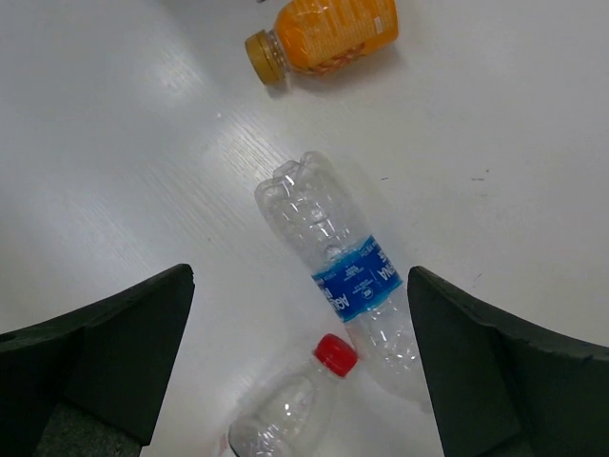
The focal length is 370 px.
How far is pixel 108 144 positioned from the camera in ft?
1.075

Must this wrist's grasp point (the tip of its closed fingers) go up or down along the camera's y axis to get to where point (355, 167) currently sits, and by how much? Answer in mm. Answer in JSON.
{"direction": "up", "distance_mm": 70}

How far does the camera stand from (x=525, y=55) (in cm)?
32.4

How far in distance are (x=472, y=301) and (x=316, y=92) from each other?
10.44 inches

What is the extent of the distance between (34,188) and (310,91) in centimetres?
25.9

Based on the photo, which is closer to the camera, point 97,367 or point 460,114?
point 97,367

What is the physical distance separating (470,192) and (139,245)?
291 millimetres

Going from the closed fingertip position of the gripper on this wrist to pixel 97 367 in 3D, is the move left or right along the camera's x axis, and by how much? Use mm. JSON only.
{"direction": "left", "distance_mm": 44}

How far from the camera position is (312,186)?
0.306 meters

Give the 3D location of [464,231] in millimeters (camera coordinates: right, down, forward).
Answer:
(131, 5, 320)

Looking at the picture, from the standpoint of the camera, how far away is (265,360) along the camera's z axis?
0.318 metres

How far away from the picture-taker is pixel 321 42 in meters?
0.280

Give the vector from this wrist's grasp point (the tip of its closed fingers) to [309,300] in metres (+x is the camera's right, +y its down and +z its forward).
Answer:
(0.003, 0.045, 0.171)

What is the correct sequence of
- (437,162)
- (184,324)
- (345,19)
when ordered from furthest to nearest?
(437,162) → (345,19) → (184,324)

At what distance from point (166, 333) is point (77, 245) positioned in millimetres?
256

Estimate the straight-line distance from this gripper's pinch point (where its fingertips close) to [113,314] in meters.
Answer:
0.072

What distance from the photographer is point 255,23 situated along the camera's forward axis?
33.0 cm

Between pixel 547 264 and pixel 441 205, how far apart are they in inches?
4.12

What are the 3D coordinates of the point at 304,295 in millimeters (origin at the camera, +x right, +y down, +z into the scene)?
(-7, 60, 320)

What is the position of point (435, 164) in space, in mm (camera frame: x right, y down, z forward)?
(106, -53, 323)

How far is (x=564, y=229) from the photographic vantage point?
1.046ft

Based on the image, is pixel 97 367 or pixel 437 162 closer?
pixel 97 367

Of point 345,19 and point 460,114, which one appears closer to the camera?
point 345,19

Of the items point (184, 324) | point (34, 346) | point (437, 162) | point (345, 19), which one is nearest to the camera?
point (34, 346)

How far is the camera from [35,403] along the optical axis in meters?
0.067

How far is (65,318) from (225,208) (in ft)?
0.776

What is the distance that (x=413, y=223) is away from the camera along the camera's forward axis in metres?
0.322
